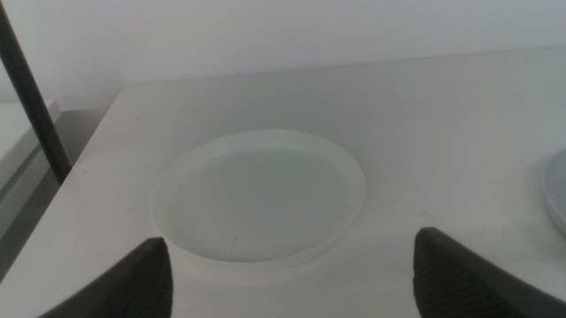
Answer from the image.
Of the white bowl at pixel (257, 196) and the dark pole at pixel (34, 93), the fingers are closer to the white bowl.
